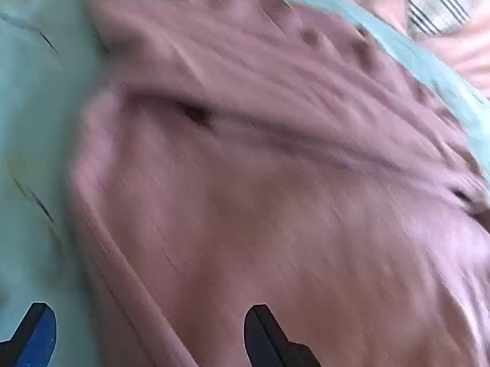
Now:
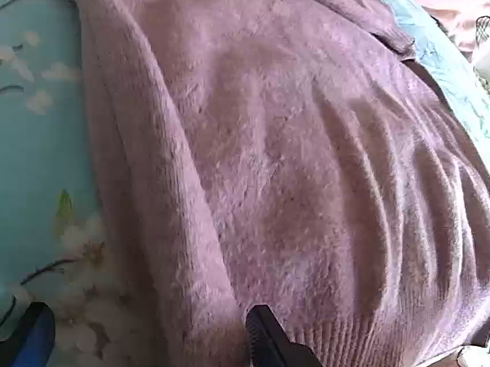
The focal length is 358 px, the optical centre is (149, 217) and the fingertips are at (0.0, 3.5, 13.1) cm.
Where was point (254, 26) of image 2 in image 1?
[314, 270]
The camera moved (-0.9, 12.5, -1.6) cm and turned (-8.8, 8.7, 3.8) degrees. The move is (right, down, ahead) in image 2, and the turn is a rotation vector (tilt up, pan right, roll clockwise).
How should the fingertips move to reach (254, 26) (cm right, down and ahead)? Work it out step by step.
In image 1: (314, 270)
Lens distortion: too large to triangulate
Estimated depth ~ 21.2 cm
Right of the camera ~ 7.1 cm
Down from the camera ~ -13.0 cm
From the fingertips = (right, down, depth) - fingertips = (7.1, -13.0, 21.2) - (0.0, 3.5, 13.1) = (7.1, -16.5, 8.1) cm
Between the fingers? no
